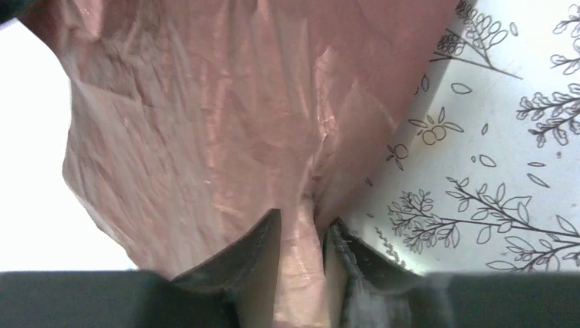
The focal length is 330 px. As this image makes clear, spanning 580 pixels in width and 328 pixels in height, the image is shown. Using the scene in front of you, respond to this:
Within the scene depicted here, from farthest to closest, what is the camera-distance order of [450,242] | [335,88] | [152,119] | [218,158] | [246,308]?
[152,119] → [218,158] → [335,88] → [450,242] → [246,308]

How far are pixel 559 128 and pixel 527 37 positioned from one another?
25 millimetres

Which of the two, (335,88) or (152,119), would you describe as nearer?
(335,88)

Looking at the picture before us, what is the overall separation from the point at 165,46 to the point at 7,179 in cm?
63.1

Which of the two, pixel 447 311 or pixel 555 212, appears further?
pixel 555 212

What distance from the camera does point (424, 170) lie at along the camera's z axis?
116mm

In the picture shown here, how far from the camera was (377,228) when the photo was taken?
0.449 ft

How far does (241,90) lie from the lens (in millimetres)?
177

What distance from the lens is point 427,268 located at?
0.395 feet

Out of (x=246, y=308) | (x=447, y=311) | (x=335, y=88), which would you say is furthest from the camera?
(x=335, y=88)

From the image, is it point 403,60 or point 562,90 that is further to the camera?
point 403,60

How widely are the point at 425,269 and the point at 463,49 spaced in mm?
78

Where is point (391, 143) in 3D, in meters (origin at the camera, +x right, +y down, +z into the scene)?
(0.039, -0.008, 0.125)

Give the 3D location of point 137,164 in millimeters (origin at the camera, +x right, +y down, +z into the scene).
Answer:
(-119, 0, 263)

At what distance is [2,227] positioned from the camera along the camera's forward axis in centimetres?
65.6

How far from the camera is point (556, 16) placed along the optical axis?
0.079 meters

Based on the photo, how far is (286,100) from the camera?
156 mm

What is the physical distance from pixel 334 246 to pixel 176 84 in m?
0.161

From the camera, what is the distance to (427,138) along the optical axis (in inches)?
4.42

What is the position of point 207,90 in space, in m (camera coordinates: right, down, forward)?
(-0.047, -0.043, 0.194)

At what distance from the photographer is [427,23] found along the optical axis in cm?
10.5

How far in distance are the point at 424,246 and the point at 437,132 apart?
0.043 metres

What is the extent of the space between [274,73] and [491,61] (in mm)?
94
